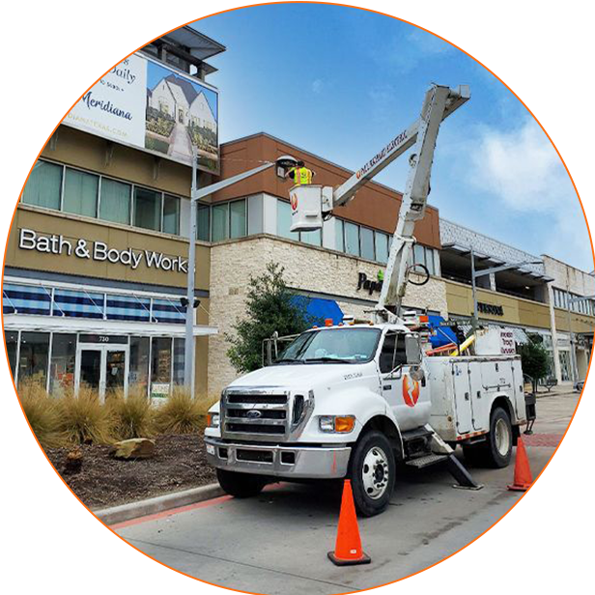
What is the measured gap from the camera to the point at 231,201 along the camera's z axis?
24.8m

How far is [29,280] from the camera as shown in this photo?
1804 cm

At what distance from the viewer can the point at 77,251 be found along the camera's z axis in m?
19.6

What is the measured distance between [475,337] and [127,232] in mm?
14974

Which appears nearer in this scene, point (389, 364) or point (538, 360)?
point (389, 364)

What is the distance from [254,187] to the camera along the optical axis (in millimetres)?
24081

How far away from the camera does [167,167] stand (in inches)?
930

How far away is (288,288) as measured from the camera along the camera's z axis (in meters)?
16.0

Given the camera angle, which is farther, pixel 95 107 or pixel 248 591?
pixel 95 107

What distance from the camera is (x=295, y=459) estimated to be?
20.6 ft

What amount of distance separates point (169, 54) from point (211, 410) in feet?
57.4

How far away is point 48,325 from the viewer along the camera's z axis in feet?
55.2

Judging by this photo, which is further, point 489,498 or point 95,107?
point 95,107

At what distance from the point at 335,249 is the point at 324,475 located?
853 inches

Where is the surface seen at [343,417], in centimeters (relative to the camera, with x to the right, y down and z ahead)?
(55, 143, 642)

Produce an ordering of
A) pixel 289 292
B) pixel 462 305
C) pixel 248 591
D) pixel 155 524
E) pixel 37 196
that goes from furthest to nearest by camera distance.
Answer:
pixel 462 305 → pixel 37 196 → pixel 289 292 → pixel 155 524 → pixel 248 591

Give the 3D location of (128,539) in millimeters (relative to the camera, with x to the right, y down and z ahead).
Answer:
(-1874, 2690, 6014)

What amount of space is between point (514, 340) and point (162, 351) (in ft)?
47.6

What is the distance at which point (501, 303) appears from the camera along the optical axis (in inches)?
1483

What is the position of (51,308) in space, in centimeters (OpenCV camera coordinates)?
(-843, 38, 1857)

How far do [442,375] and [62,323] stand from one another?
1309 centimetres

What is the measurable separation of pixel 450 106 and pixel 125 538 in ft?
29.6

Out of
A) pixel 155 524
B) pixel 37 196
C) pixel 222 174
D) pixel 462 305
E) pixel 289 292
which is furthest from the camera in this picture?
pixel 462 305
